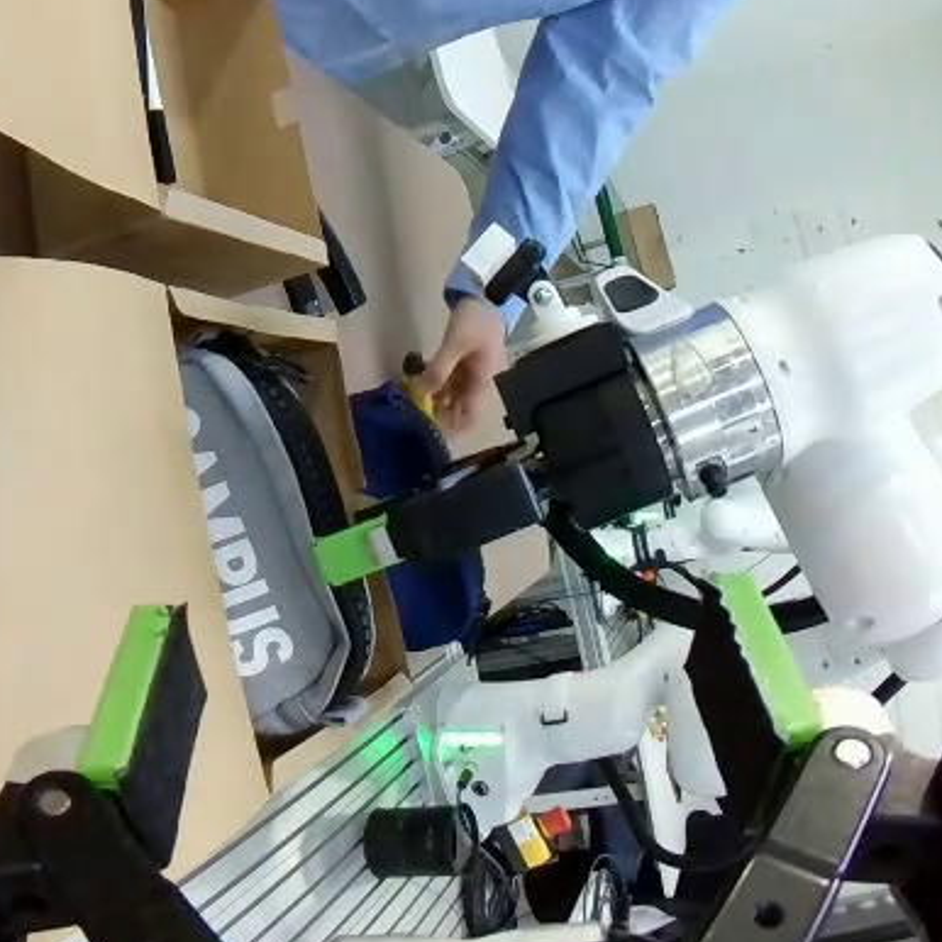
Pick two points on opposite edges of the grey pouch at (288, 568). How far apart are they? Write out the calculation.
Physical size ≈ 20.7 cm
Edges: (241, 339), (321, 723)
Size in pixels = √((321 − 241)² + (723 − 339)²) = 392 px
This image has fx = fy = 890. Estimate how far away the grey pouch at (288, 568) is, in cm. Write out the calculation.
Depth = focal length × physical size / size in pixels = 890 × 20.7 / 392 = 47.0 cm
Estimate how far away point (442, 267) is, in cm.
106.8
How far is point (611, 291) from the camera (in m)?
0.46
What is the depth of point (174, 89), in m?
0.59
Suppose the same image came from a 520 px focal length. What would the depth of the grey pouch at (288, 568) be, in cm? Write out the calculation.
Depth = focal length × physical size / size in pixels = 520 × 20.7 / 392 = 27.5 cm
